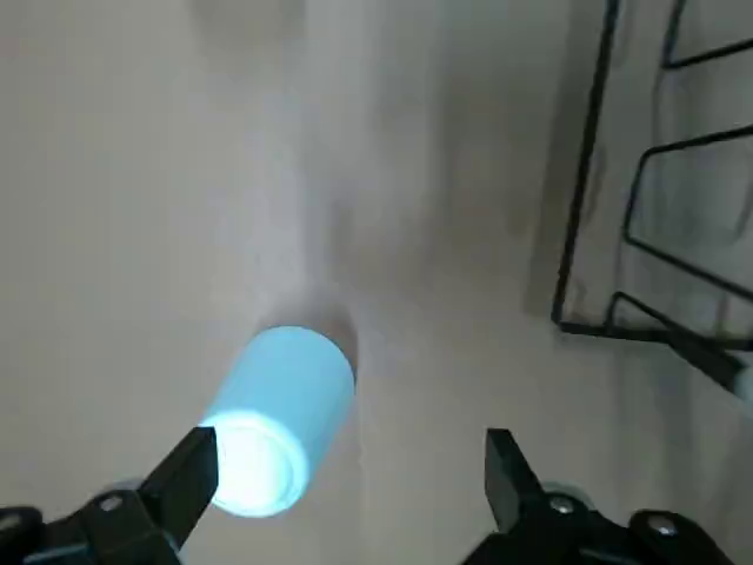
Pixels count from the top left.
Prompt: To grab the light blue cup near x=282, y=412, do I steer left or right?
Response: left

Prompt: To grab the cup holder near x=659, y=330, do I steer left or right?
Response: right

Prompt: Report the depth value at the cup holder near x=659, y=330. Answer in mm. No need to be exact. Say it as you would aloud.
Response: two hundred forty-three millimetres

